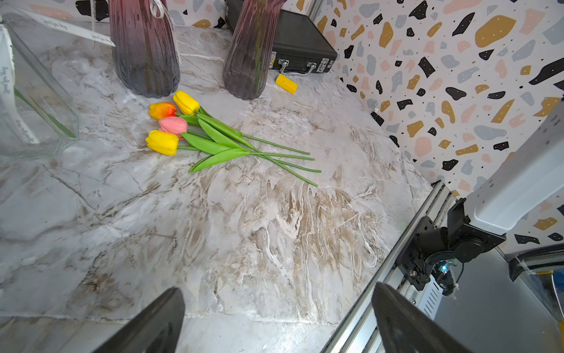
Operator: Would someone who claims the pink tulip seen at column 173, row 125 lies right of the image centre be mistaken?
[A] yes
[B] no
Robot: [A]
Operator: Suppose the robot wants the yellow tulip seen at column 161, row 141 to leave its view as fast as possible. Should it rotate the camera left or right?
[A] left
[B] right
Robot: [B]
